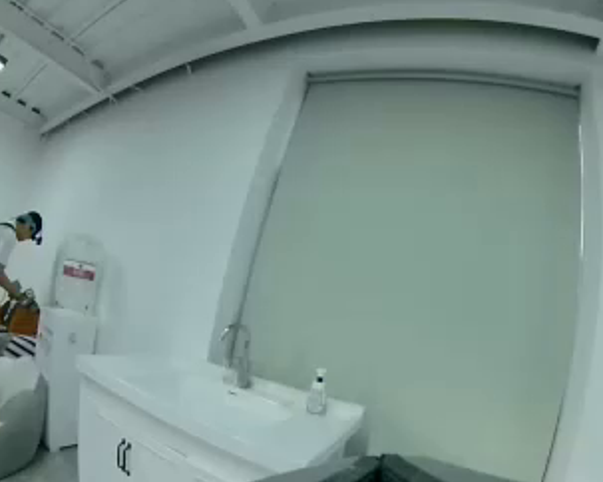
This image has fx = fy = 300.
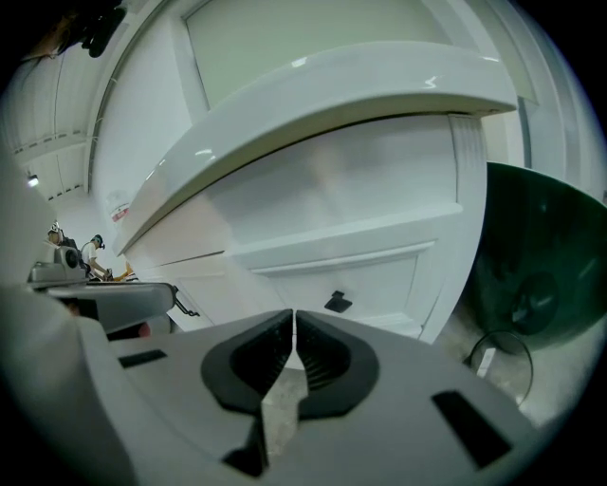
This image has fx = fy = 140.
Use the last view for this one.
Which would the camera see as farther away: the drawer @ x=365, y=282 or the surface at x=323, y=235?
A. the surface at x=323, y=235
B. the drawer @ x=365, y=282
B
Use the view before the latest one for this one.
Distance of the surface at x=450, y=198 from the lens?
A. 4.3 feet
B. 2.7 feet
A
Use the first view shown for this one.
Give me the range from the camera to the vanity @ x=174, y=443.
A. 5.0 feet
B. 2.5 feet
B
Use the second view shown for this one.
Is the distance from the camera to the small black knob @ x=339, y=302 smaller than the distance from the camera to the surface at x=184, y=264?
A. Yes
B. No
A
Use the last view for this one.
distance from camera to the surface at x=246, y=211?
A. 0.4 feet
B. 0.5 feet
B
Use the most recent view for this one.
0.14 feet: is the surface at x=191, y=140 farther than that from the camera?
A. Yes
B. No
A
